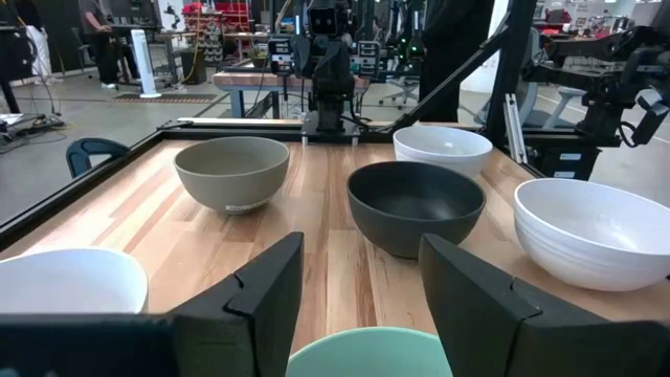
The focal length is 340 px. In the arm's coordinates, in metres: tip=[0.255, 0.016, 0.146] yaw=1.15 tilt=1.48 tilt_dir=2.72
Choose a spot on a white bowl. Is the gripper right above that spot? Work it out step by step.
White bowl: at (68, 281)
Where the gripper would land: below the image
Error right in the image ≈ -0.221 m
Error up in the image ≈ 0.116 m
Image right, in the arm's axes = (cos(yaw), sin(yaw)) = (cos(1.15), sin(1.15)) = (0.408, 0.913)
Image up, in the arm's axes = (-sin(yaw), cos(yaw)) = (-0.913, 0.408)
Move = error right × image right + error up × image up = -0.221 × (0.408, 0.913) + 0.116 × (-0.913, 0.408) = (-0.196, -0.154) m
New position = tip + move = (0.255, 0.016) + (-0.196, -0.154) = (0.059, -0.138) m
Length of the move = √((-0.196)² + (-0.154)²) = 0.249 m
Lined up (within 0.02 m)? 0.249 ≥ 0.02, so no
